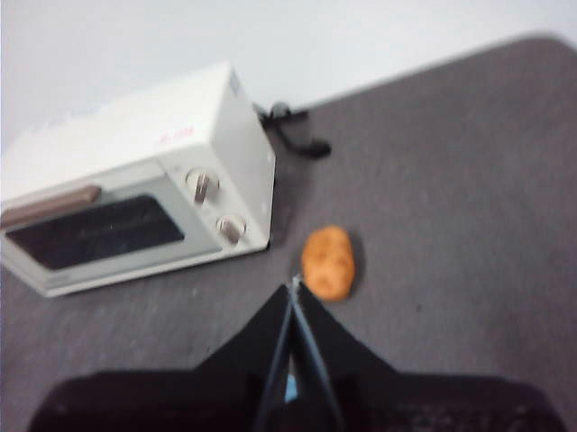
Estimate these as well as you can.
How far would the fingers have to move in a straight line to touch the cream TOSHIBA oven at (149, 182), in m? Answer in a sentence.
The cream TOSHIBA oven at (149, 182) is located 0.369 m from the end effector's fingertips.
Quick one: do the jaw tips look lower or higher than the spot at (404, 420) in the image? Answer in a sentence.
In the image, the jaw tips appear higher than the spot at (404, 420).
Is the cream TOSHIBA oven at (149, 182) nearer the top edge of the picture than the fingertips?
Yes.
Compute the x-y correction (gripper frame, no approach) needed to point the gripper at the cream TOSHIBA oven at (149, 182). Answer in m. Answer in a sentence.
In the end effector's frame, pointing the fingers straight at the cream TOSHIBA oven at (149, 182) calls for a shift of 0.164 m left and 0.059 m down.
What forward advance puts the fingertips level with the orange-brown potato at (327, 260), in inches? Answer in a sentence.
To be level with the orange-brown potato at (327, 260), the gripper must still advance 11.4 in.
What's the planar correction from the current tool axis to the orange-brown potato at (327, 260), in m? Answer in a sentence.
Aligning the claw with the orange-brown potato at (327, 260) in the tool frame takes 0.036 m right and 0.140 m down.
